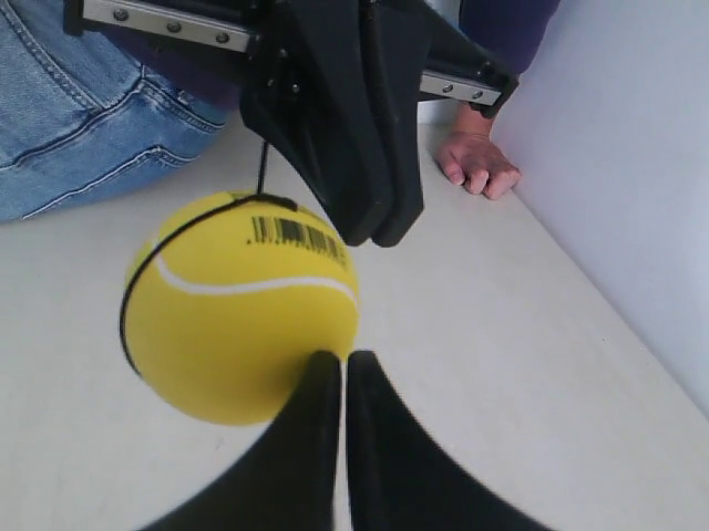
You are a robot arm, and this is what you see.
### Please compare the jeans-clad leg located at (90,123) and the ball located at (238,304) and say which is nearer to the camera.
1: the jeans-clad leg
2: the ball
2

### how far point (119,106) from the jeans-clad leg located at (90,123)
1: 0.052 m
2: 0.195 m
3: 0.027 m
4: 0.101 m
3

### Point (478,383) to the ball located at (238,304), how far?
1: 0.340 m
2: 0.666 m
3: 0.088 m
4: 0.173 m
1

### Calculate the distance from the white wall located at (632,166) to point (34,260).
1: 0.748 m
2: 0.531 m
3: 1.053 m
2

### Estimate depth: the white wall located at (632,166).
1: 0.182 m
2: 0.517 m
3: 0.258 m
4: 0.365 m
2

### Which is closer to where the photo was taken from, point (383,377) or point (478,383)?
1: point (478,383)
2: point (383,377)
2

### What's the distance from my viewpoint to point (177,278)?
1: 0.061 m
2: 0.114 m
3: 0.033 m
2

